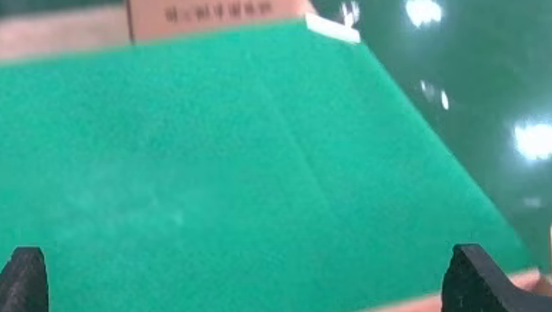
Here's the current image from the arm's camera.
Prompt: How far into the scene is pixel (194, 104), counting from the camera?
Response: approx. 71.2 centimeters

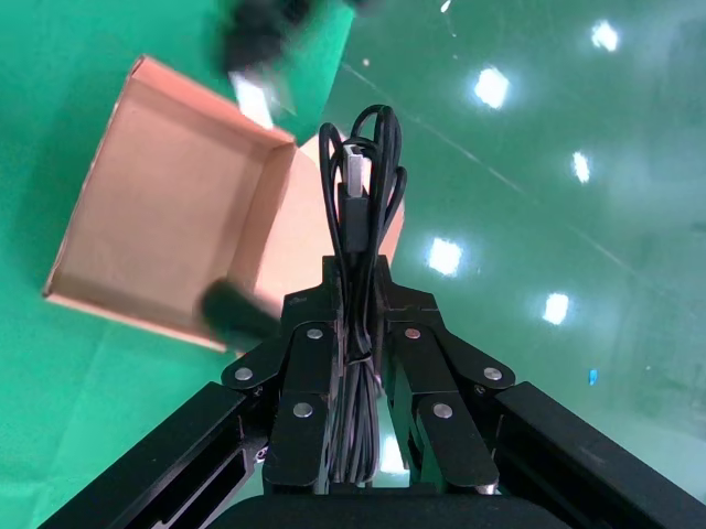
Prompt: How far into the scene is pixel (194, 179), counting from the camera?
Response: approx. 51.1 centimeters

